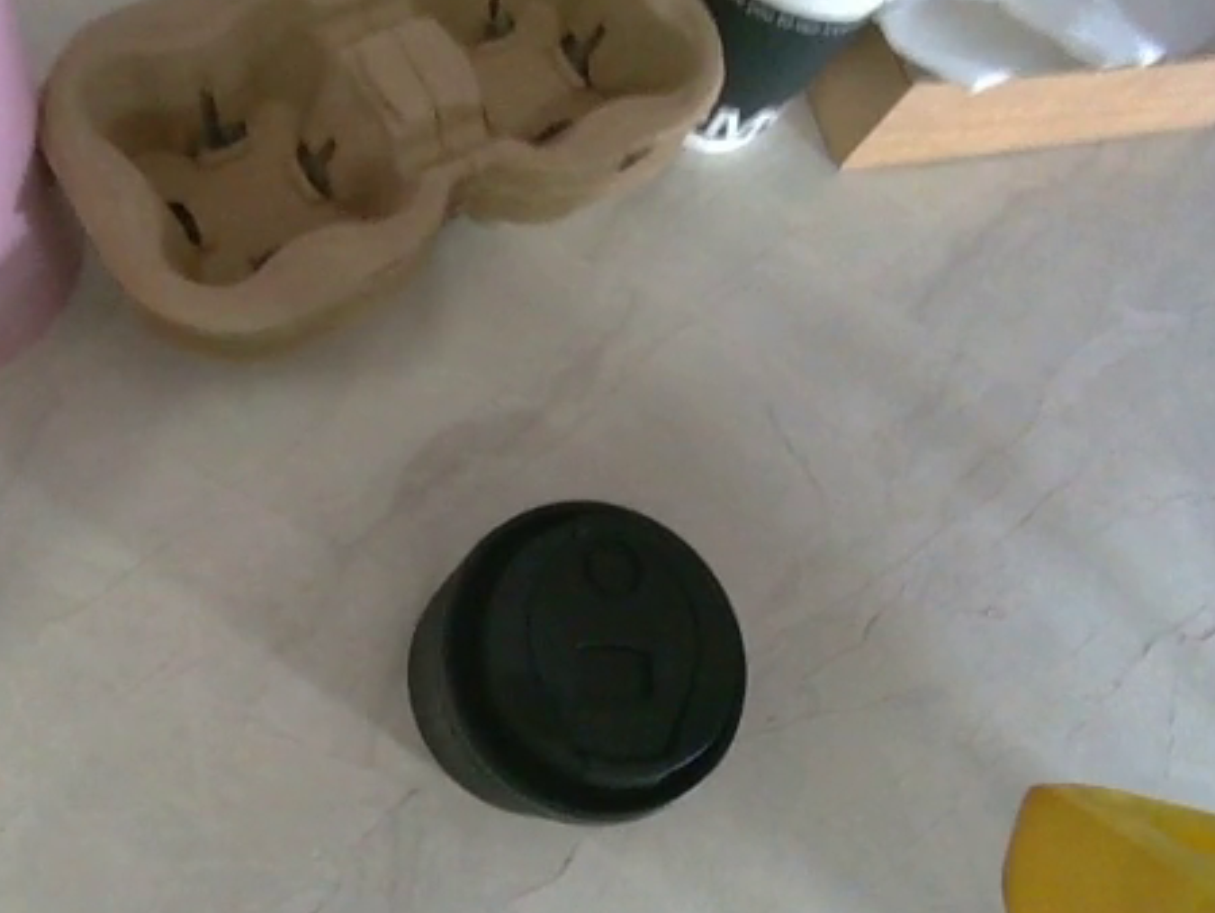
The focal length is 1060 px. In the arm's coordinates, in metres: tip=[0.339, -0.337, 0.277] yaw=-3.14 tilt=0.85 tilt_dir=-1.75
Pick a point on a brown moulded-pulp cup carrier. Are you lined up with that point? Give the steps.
Brown moulded-pulp cup carrier: pixel (390, 106)
Where the gripper would land, going straight down: (306, 859)
Gap right in the picture: about 0.009 m
Gap up in the picture: about 0.213 m
Picture right, in the arm's axes = (cos(yaw), sin(yaw)) = (cos(-3.14), sin(-3.14)) = (-1.000, -0.002)
Picture up, in the arm's axes = (-sin(yaw), cos(yaw)) = (0.002, -1.000)
Move = gap right * picture right + gap up * picture up = 0.009 * (-1.000, -0.002) + 0.213 * (0.002, -1.000) = (-0.009, -0.213) m
New position = tip + move = (0.339, -0.337) + (-0.009, -0.213) = (0.330, -0.550) m
Distance to move = sqrt((-0.009)^2 + (-0.213)^2) = 0.213 m
Lined up (within 0.02 m)? 0.213 >= 0.02, so no
